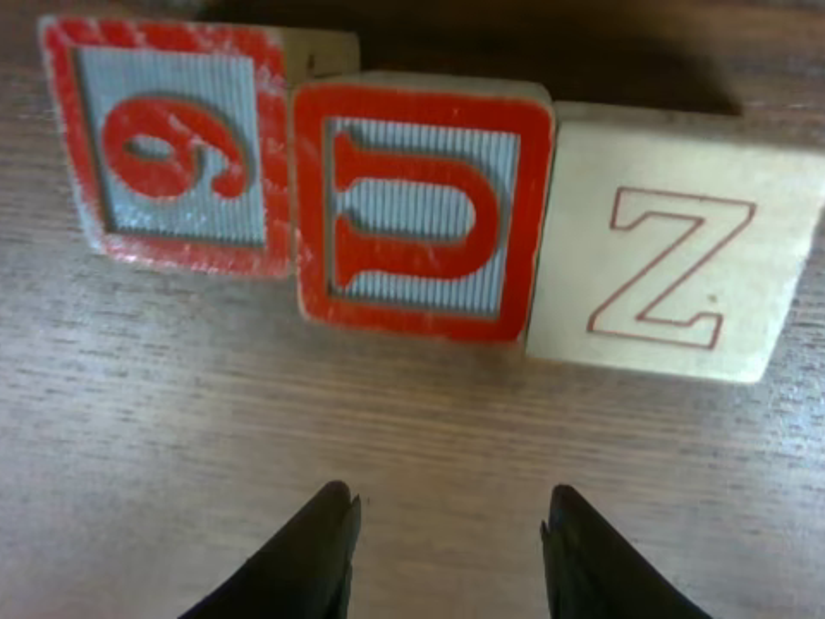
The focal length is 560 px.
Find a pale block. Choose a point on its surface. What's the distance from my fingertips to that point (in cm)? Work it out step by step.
Where the fingertips would meet: at (445, 512), depth ≈ 9.5 cm
Pale block: at (686, 200), depth ≈ 6.2 cm
Forward = object depth - fingertip depth = 6.2 - 9.5 = -3.3 cm
Right of the fingertips ≈ 2.7 cm
Down from the fingertips ≈ -4.7 cm
Straight-line distance = √(forward² + right² + down²) = √((-3.3)² + 2.7² + (-4.7)²) = 6.3 cm
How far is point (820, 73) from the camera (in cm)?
8.1
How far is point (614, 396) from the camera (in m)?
0.108
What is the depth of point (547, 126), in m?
0.060
